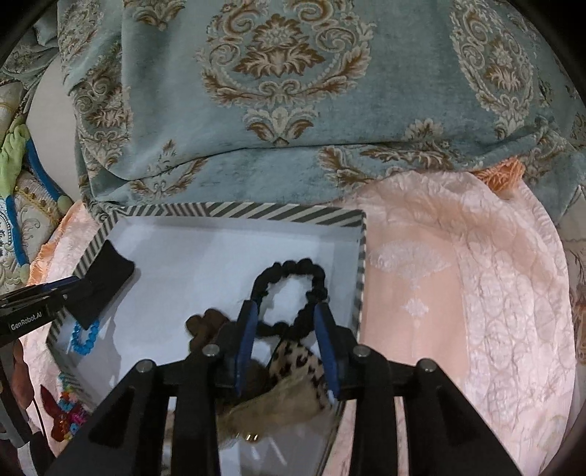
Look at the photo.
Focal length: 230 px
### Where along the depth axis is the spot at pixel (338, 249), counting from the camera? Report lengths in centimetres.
The spot at pixel (338, 249) lies at roughly 18.4 cm from the camera.

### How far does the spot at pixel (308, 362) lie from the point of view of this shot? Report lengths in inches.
From where the picture was taken, the spot at pixel (308, 362) is about 5.2 in away.

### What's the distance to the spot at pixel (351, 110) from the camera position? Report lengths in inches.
From the lens, the spot at pixel (351, 110) is about 7.9 in away.

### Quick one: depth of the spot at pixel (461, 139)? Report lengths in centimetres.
From where the picture was taken, the spot at pixel (461, 139) is about 18.0 cm away.

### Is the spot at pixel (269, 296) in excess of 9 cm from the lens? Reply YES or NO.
YES

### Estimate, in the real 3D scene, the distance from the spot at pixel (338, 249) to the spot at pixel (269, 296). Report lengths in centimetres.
distance from the spot at pixel (338, 249) to the spot at pixel (269, 296) is roughly 6.9 cm

